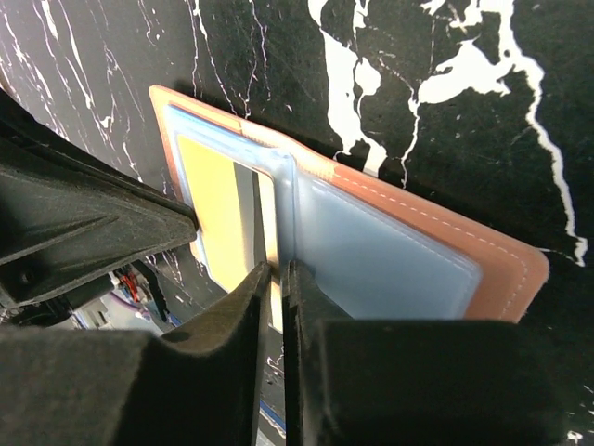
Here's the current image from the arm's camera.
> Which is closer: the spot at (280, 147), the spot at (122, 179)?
spot at (280, 147)
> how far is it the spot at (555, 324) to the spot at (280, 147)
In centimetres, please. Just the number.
9.1
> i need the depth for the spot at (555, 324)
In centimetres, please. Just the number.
8.8
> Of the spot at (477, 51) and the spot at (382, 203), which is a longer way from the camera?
spot at (382, 203)
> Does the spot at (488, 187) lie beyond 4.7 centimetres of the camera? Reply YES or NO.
YES
